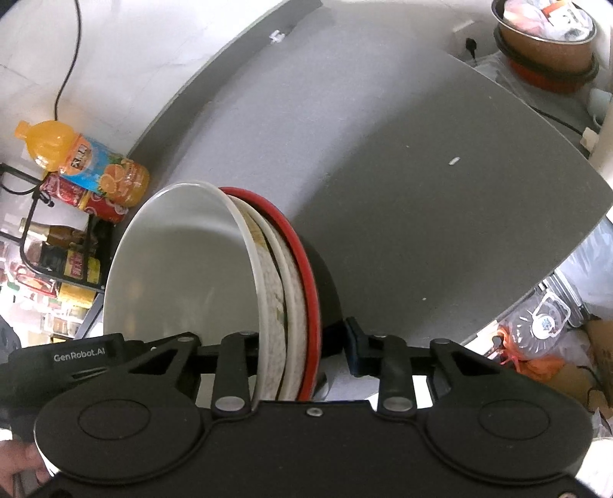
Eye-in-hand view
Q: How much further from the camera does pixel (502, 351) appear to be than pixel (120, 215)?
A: approx. 13.6 cm
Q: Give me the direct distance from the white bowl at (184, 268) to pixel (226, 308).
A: approx. 4.1 cm
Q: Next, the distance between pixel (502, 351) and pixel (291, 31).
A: approx. 86.3 cm
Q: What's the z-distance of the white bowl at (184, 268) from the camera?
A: approx. 18.6 cm
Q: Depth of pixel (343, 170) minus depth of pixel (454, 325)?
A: approx. 7.5 cm
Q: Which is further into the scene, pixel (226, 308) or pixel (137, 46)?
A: pixel (137, 46)
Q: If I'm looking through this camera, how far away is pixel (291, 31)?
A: approx. 36.5 cm
